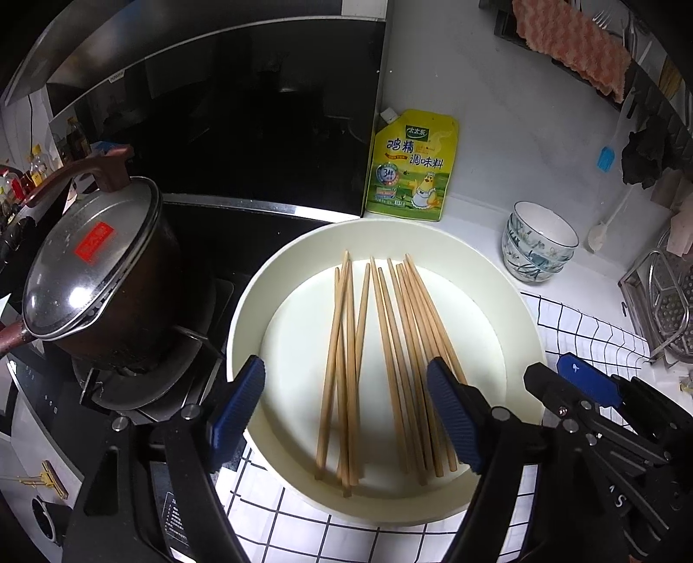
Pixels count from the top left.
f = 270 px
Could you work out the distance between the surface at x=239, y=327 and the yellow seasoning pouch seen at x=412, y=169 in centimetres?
32.9 centimetres
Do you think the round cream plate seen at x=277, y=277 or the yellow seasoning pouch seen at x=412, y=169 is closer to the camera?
the round cream plate
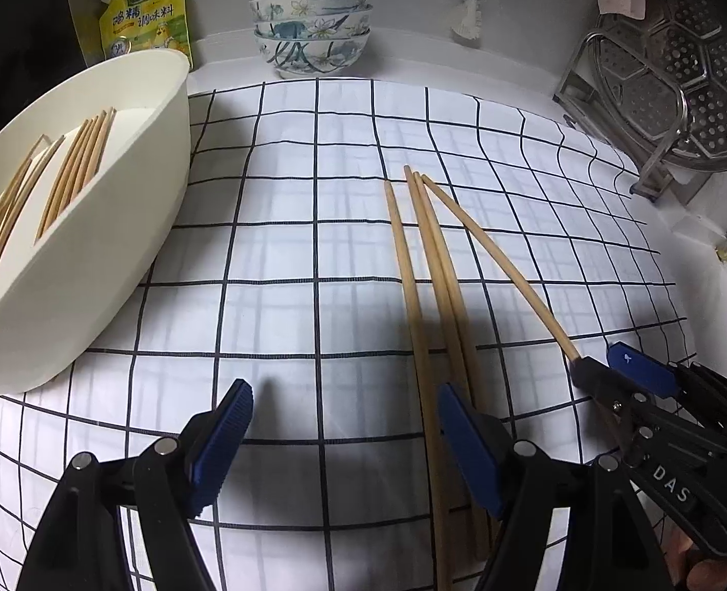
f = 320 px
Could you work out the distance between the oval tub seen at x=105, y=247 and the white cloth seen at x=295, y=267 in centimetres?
9.6 centimetres
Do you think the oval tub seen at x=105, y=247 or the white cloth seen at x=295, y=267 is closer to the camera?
the oval tub
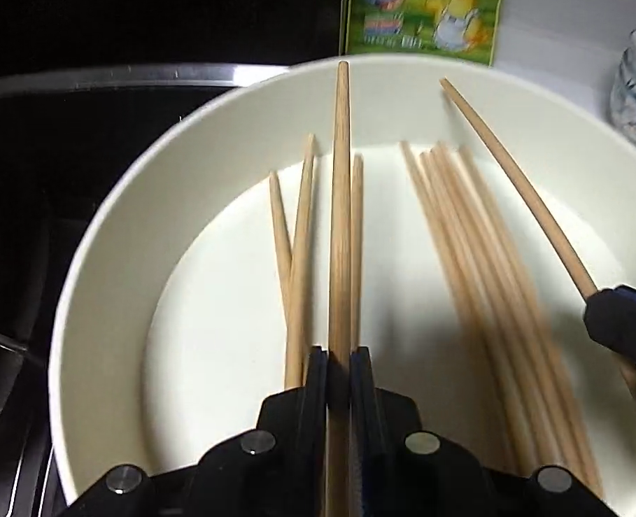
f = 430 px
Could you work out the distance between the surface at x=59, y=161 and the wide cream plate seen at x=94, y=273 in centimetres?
19.4 centimetres
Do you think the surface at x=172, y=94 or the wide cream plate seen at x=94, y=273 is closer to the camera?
the wide cream plate seen at x=94, y=273
